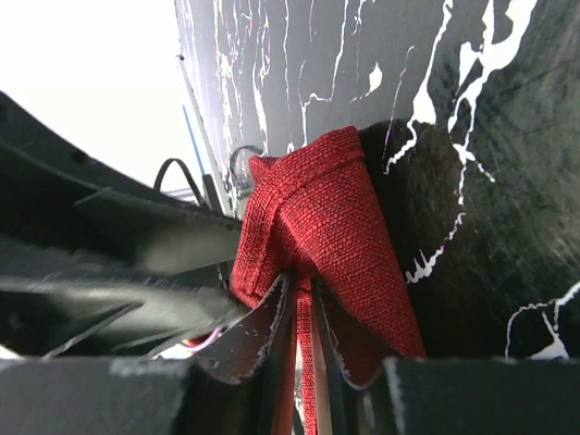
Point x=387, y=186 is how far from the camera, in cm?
About 11.0 centimetres.
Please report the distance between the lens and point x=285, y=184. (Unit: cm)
11.1 centimetres, roughly.
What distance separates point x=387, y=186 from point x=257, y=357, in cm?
Around 5.6 centimetres.
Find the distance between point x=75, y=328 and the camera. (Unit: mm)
Point x=75, y=328 sits about 164 millimetres away.
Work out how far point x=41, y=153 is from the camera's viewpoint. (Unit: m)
0.167 metres.
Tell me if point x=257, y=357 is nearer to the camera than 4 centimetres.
no
